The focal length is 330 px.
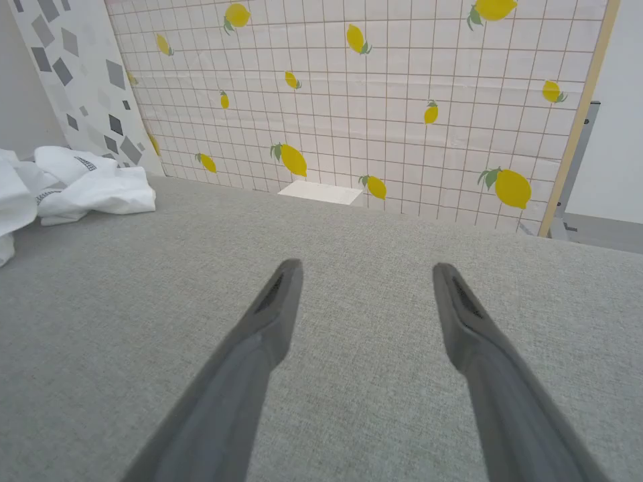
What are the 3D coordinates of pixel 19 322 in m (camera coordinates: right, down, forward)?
(-0.207, 0.056, 0.238)

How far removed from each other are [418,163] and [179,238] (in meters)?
0.632

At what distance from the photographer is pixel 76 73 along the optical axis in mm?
1193

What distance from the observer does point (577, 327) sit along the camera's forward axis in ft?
0.606

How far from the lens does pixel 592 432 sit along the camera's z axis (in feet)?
0.438

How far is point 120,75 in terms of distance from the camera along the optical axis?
1098mm

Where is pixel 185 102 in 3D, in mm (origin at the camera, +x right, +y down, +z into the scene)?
(-413, -424, 1041)

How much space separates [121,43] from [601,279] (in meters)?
1.308

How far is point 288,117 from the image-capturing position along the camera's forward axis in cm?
89.8

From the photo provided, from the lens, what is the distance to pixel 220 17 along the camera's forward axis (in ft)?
2.746

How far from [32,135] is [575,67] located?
73.70 inches

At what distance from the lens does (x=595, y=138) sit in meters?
0.715

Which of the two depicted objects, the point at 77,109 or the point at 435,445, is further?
the point at 77,109

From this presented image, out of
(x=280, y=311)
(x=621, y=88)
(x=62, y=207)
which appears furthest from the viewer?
(x=621, y=88)

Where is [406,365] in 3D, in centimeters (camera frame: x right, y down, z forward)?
(4.6, 6.7, 17.4)

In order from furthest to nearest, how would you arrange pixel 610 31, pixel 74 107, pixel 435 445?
pixel 74 107 > pixel 610 31 > pixel 435 445

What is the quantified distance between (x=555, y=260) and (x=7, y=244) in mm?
474

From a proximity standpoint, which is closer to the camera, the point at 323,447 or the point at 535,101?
the point at 323,447

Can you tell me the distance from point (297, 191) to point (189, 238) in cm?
63.3

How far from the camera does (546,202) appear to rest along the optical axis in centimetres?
69.2

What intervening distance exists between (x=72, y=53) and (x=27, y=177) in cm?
114.3

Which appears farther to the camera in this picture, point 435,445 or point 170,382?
point 170,382

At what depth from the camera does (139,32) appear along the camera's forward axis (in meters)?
0.977
